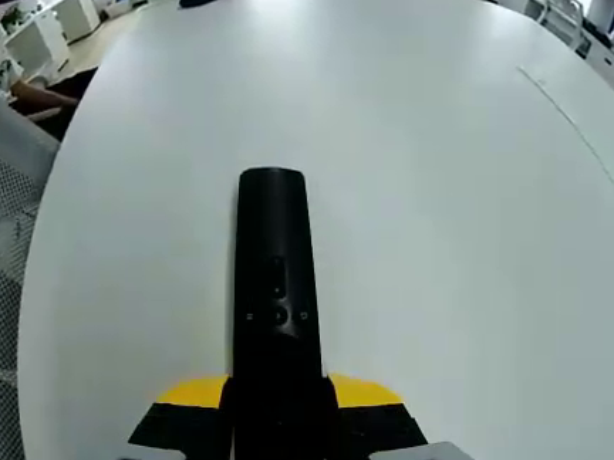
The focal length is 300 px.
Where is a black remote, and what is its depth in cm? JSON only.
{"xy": [279, 388], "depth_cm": 10.9}
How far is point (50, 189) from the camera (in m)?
0.197
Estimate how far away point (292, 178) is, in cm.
15.9
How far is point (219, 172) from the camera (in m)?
0.190
